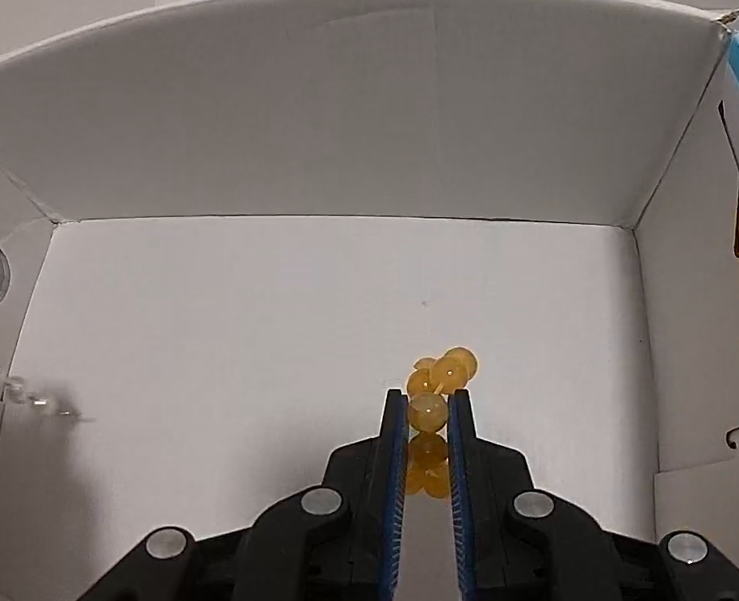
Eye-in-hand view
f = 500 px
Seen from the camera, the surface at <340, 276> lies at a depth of 217 millimeters.
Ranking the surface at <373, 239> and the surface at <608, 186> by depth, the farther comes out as the surface at <373, 239>.
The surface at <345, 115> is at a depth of 171 millimeters.
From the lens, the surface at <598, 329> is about 188 millimeters away.
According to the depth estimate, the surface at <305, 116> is 174 millimeters from the camera.
